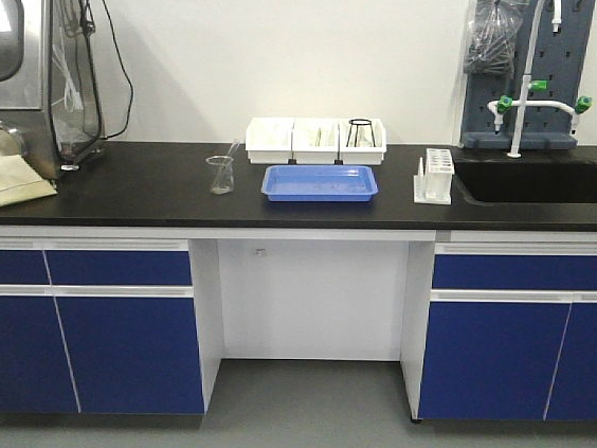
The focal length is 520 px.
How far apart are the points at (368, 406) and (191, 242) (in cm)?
87.7
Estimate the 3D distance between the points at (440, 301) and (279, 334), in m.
0.704
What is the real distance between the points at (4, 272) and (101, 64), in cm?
88.2
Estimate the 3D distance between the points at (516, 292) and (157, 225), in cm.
100.7
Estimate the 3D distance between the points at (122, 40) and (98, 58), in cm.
11.7
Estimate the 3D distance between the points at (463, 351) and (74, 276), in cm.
114.6
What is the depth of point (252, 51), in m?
1.884
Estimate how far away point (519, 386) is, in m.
1.597
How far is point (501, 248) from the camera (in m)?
1.401
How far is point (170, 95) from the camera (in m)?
1.970
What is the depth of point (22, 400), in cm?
167.8
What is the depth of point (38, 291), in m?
1.503
